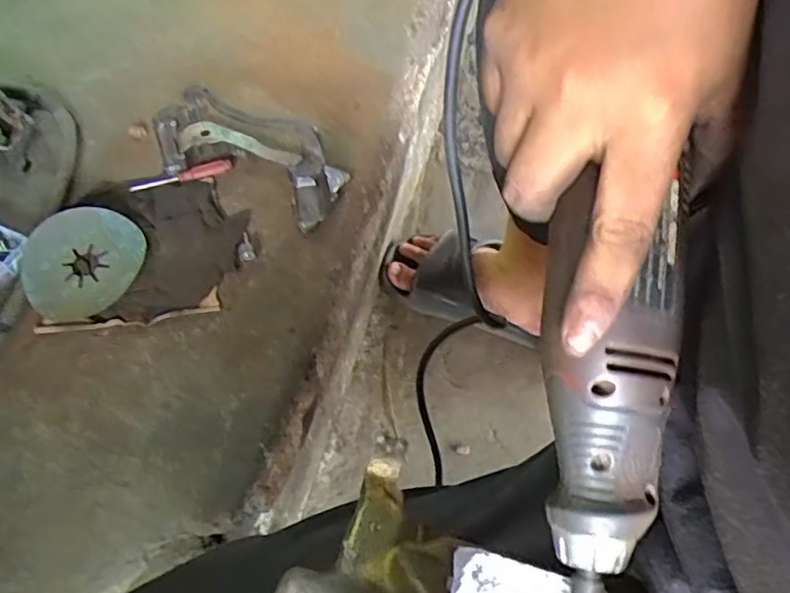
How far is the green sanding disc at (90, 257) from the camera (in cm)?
58.5
